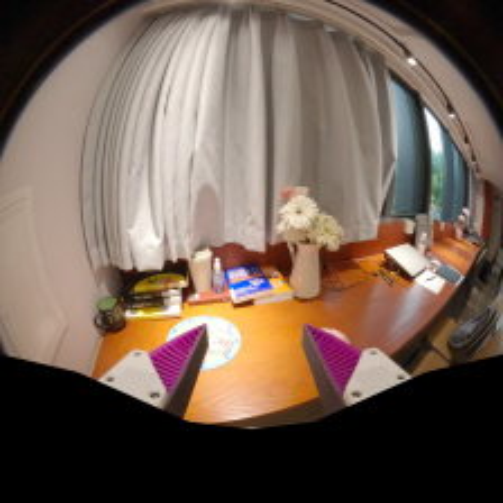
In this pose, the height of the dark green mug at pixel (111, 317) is 98 millimetres.
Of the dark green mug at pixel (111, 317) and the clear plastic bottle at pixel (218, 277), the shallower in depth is the dark green mug.
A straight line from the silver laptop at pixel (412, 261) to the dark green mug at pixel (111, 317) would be 1381 millimetres long.
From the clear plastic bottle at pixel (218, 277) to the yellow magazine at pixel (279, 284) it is 229 millimetres.
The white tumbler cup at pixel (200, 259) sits 646 millimetres from the camera.
